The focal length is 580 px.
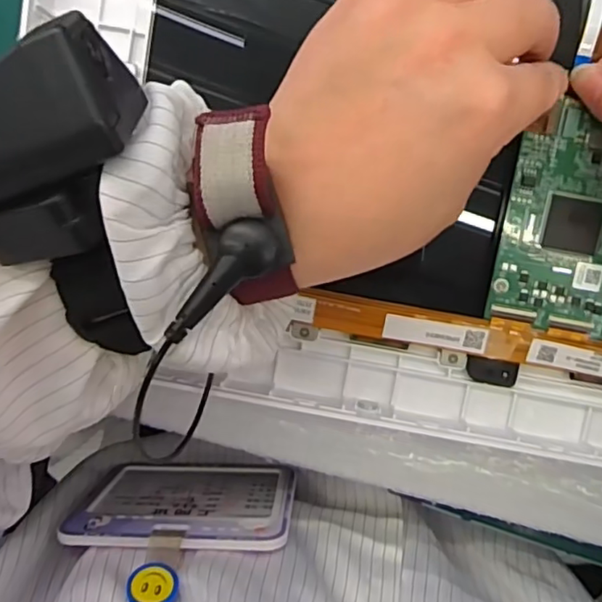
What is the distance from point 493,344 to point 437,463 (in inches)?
2.22

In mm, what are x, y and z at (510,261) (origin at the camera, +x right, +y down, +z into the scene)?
(80, -15, 222)

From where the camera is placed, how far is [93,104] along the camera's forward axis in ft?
0.442

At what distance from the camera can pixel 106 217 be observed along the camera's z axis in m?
0.143

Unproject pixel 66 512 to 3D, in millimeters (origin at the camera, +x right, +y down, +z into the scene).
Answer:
(-107, 96, 264)

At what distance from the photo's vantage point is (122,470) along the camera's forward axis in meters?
0.308

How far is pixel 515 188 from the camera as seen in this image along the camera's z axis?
219mm

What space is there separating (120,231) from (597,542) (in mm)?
232

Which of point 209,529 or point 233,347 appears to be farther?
point 209,529

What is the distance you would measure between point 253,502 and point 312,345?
0.089 m

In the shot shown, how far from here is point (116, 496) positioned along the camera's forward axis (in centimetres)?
27.9

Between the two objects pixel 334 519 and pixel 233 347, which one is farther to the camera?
pixel 334 519

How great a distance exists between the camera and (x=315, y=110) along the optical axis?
0.539 feet

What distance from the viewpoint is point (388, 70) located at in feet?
0.512

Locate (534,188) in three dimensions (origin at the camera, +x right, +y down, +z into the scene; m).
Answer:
(0.088, -0.042, 0.218)

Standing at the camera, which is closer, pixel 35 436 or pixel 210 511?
pixel 35 436

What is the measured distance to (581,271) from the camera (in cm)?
22.1

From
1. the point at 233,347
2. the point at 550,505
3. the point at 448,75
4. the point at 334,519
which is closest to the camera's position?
the point at 448,75

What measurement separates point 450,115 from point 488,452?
0.482 ft

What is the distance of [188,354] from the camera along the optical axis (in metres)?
0.162

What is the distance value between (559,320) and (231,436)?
141mm

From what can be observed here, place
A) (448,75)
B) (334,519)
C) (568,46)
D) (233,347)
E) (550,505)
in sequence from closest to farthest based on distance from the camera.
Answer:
(448,75)
(233,347)
(568,46)
(550,505)
(334,519)

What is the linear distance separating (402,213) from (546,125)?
8.9 centimetres
